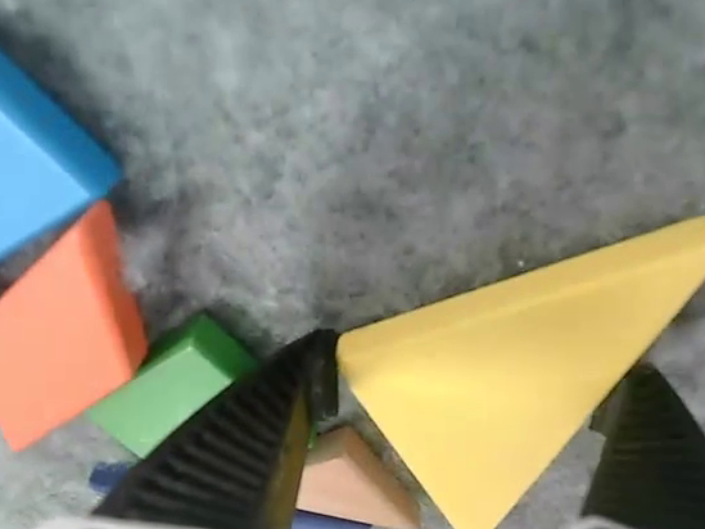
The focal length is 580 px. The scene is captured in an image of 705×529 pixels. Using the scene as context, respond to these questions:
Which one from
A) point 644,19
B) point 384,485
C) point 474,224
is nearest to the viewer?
point 644,19

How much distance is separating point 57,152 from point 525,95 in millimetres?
68

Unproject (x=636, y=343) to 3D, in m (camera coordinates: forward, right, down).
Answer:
(0.094, 0.047, 0.013)

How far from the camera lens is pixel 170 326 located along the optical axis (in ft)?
0.392

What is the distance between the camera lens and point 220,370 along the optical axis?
114 mm

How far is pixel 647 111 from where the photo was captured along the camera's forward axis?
80 millimetres

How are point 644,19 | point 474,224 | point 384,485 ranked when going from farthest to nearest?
point 384,485 → point 474,224 → point 644,19

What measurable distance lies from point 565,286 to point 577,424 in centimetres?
3.3

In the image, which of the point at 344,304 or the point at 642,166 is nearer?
the point at 642,166

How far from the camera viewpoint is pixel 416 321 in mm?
102

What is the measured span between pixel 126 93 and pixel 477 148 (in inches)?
2.10

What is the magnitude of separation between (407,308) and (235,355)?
0.117ft

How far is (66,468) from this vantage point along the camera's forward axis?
0.515 ft

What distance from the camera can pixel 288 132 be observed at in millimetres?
90

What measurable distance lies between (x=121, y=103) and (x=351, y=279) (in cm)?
4.7

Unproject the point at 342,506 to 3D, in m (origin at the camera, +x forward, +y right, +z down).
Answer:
(0.137, -0.002, 0.057)

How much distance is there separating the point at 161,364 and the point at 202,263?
0.073 feet

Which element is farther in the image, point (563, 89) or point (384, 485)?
point (384, 485)

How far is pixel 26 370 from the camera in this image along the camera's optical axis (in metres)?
0.112

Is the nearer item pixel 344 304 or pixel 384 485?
pixel 344 304

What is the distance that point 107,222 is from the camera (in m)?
0.093

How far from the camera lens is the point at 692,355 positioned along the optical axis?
0.107 meters

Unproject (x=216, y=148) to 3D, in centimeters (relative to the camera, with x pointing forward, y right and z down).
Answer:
(9.3, -2.2, -1.8)
